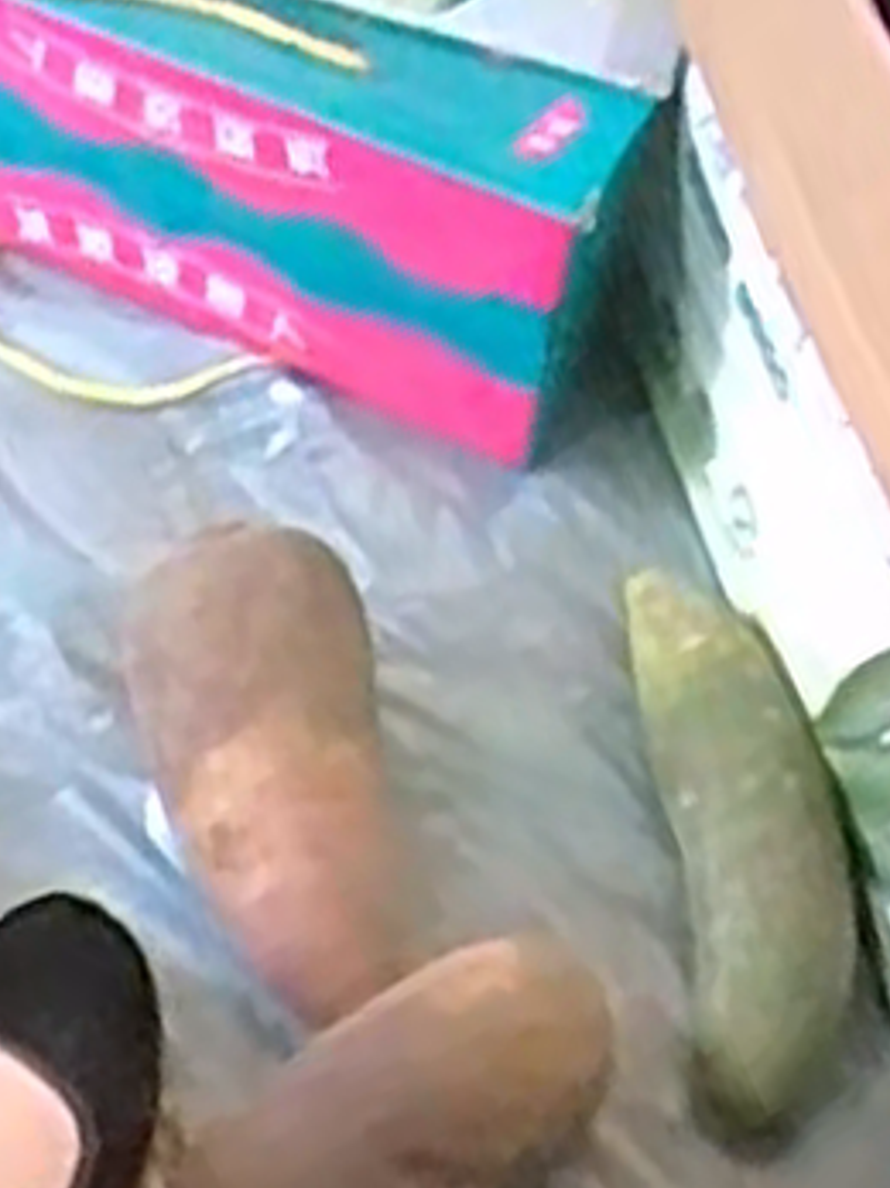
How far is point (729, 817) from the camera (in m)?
0.775
